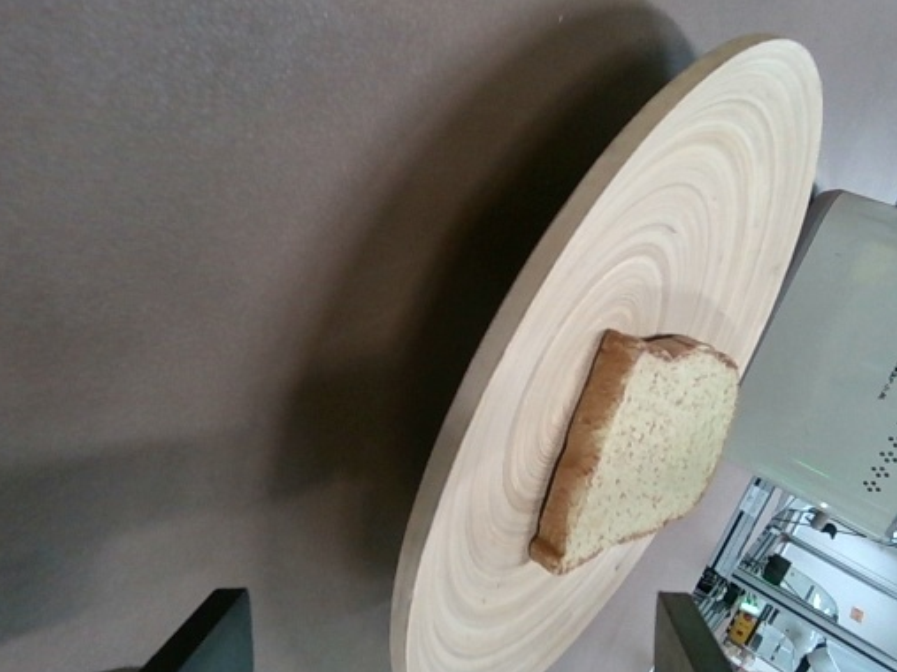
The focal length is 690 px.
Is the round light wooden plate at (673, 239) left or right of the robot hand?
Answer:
Right
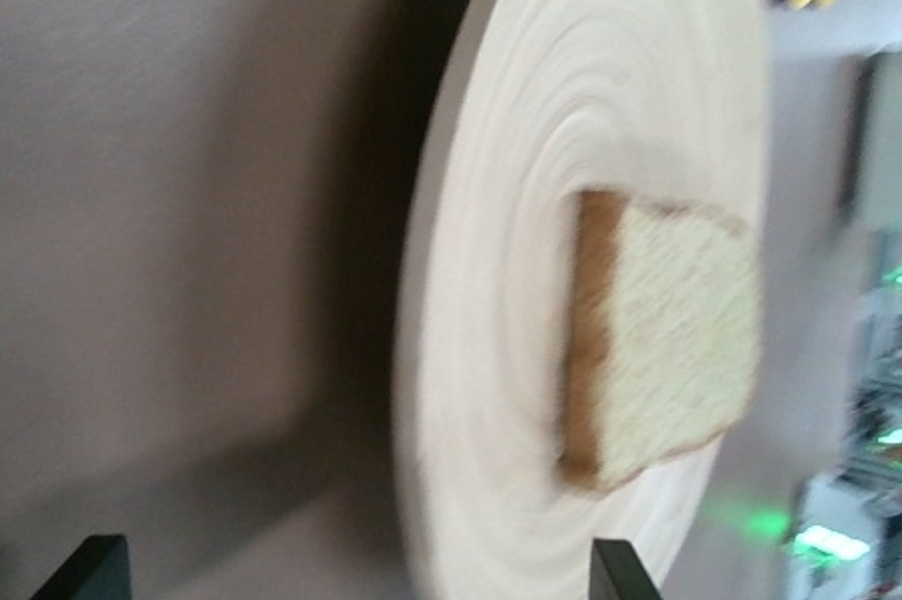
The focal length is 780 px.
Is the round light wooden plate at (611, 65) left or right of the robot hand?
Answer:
Right
